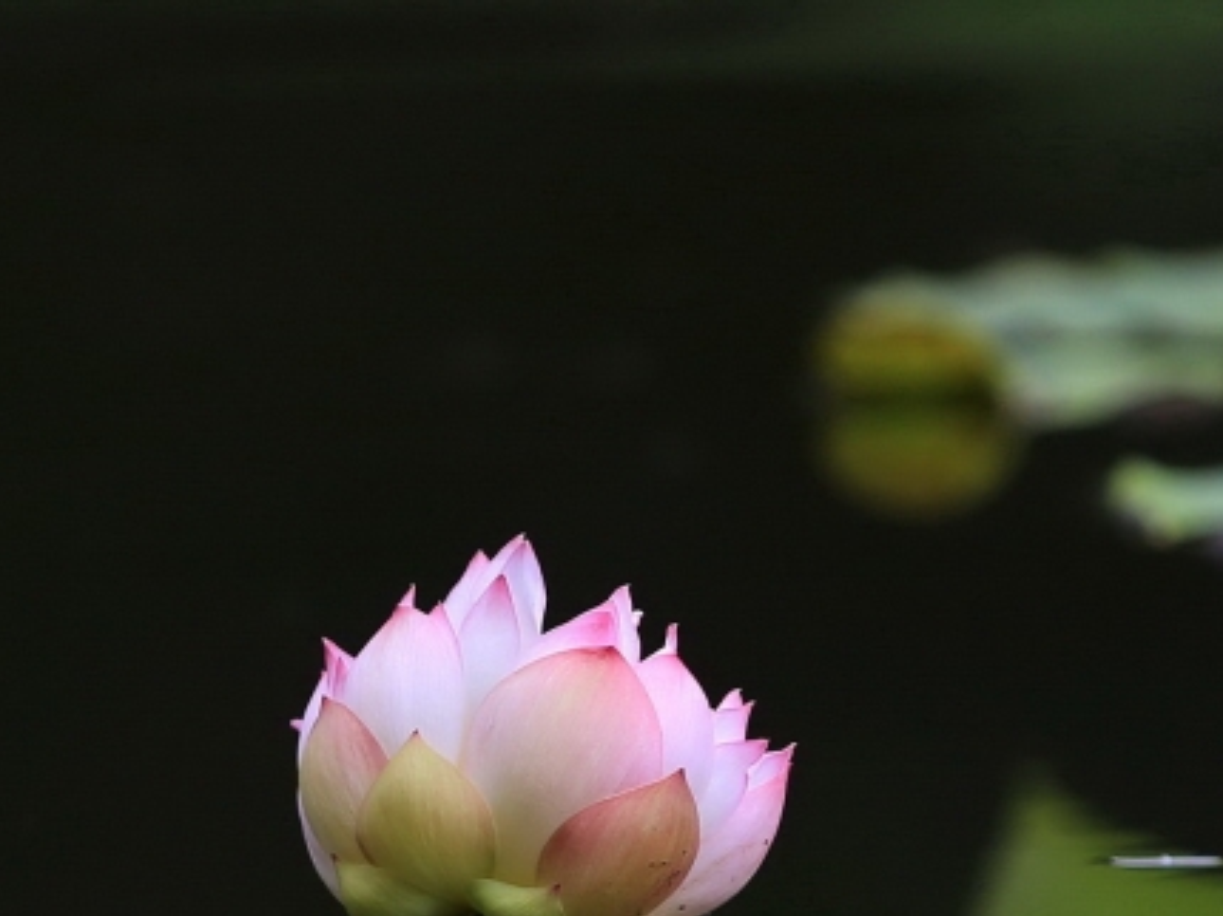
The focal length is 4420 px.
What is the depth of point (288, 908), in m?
1.291
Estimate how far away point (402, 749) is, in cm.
113.1
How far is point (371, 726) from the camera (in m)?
1.152
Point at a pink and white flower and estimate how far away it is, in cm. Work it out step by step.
Location: (530, 780)
Edges: (302, 735), (775, 826)
Apparent size = √((775 - 302)² + (826 - 735)²) = 482 px
True size ≈ 12.5 cm
Depth = focal length · true size / apparent size = 4420 · 12.5 / 482 = 114.6 cm
